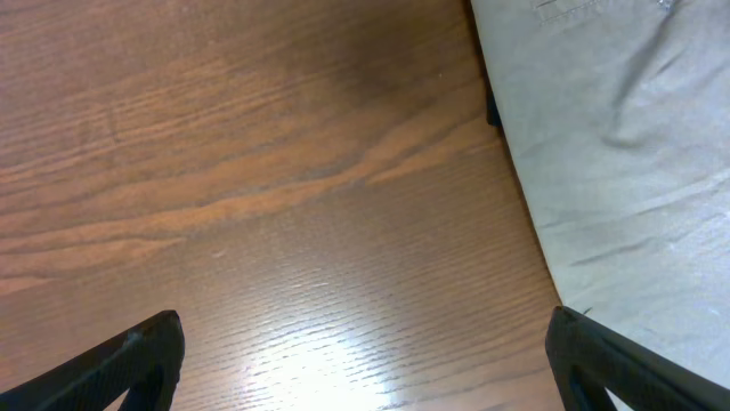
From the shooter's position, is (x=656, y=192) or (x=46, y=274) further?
(x=46, y=274)

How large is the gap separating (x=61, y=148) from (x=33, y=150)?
0.020 metres

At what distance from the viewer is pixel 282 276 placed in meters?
0.270

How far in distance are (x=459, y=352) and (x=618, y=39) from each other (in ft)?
0.757

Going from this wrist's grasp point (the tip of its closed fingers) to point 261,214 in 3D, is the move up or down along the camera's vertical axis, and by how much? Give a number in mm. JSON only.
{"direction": "up", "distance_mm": 28}

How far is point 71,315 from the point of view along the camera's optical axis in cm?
27.1

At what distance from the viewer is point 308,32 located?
0.269 m

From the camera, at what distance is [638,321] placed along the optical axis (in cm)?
24.0

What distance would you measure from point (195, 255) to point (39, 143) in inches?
5.61

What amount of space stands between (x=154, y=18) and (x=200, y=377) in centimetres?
26.6

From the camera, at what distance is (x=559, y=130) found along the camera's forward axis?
234 millimetres

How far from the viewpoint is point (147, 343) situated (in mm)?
85

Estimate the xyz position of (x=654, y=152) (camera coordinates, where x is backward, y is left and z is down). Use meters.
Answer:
(-0.225, -0.180, -0.032)

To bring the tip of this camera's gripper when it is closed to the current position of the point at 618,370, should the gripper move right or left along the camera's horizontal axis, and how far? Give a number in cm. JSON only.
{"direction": "right", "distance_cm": 4.6}

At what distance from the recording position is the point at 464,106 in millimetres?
268

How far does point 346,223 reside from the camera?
0.269 metres

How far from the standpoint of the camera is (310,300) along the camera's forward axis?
0.269 meters

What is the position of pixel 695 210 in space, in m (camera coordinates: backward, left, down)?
(-0.226, -0.205, 0.004)

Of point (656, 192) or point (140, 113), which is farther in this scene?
point (140, 113)

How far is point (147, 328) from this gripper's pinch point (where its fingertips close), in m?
0.051

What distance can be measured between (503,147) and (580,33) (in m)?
0.084

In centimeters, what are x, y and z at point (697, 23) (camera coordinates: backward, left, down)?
(-21.7, -19.8, -10.7)

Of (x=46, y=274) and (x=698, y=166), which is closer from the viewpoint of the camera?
(x=698, y=166)

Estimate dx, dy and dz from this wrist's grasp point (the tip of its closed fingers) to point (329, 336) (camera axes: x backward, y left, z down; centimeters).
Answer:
(-17.4, 2.4, 6.1)

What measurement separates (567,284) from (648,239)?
5.6cm
